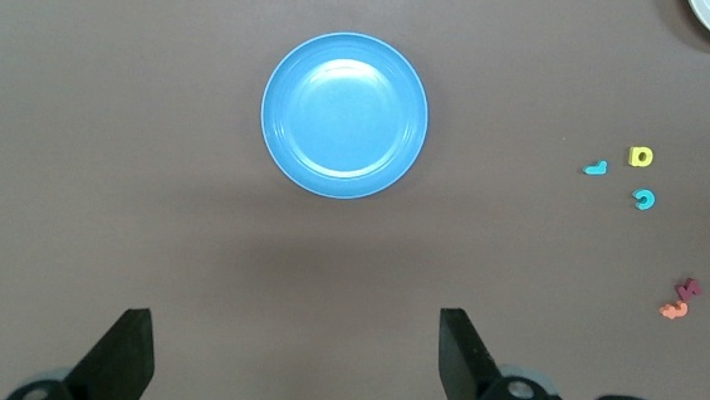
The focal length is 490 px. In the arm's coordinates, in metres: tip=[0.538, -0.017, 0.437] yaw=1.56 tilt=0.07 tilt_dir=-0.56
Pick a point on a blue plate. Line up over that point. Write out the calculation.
Blue plate: at (344, 103)
Going straight down, the gripper lands at: (332, 134)
Offset right in the picture ≈ 0.016 m
Offset up in the picture ≈ 0.036 m
Picture right, in the arm's axes = (cos(yaw), sin(yaw)) = (cos(1.56), sin(1.56)) = (0.011, 1.000)
Picture up, in the arm's axes = (-sin(yaw), cos(yaw)) = (-1.000, 0.011)
Move = offset right · picture right + offset up · picture up = 0.016 · (0.011, 1.000) + 0.036 · (-1.000, 0.011) = (-0.036, 0.016) m
Goal = tip + move = (0.538, -0.017) + (-0.036, 0.016) = (0.502, -0.001) m
Distance to move = √((-0.036)² + 0.016²) = 0.039 m
Lined up before the move (within 0.02 m)? 0.039 ≥ 0.02, so no
